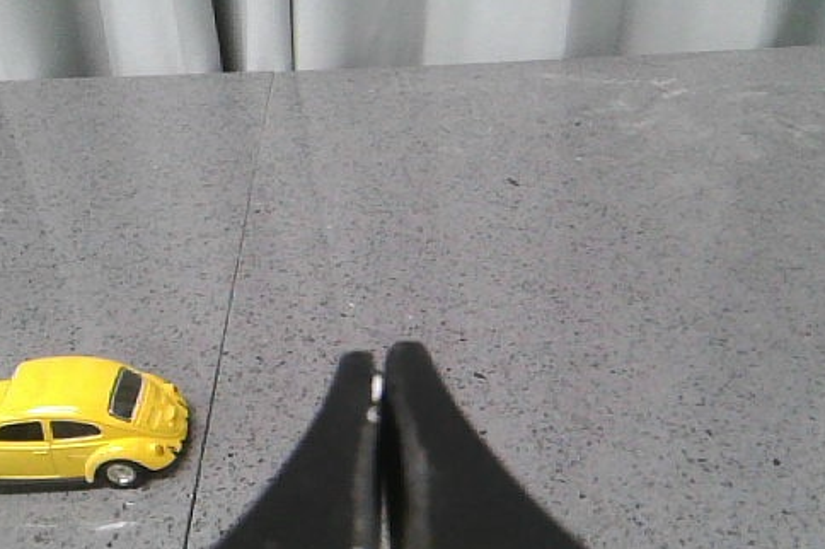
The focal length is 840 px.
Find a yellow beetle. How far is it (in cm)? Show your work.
Location: (72, 418)
Edge pixels: (47, 359), (54, 478)
Apparent size = sqrt((54 - 47)^2 + (478 - 359)^2) = 119 px
Real size: about 4.8 cm
Distance from the camera = focal length * real size / apparent size = 840 * 4.8 / 119 = 33.9 cm
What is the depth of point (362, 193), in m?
0.531
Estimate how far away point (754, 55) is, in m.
0.698
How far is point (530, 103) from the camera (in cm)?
63.5
